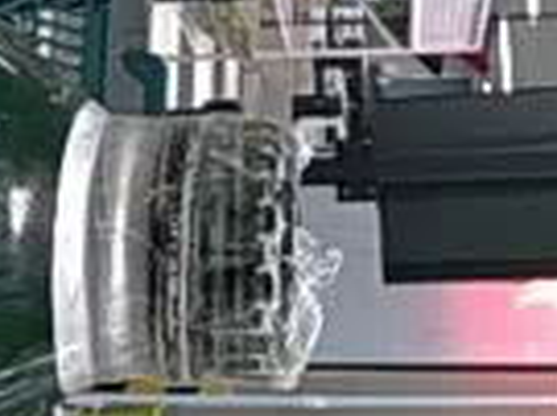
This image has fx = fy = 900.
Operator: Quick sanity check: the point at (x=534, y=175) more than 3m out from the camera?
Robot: no
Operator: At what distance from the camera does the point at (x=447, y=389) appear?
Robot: 2.17m
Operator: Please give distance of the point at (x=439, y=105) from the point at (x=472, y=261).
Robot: 0.28m
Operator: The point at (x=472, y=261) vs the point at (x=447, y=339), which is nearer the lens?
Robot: the point at (x=472, y=261)
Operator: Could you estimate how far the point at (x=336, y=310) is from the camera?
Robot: 2.26m
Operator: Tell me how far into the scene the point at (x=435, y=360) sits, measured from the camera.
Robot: 2.19m
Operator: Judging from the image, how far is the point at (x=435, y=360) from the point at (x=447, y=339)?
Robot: 0.06m
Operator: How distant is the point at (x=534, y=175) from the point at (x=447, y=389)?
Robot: 0.83m
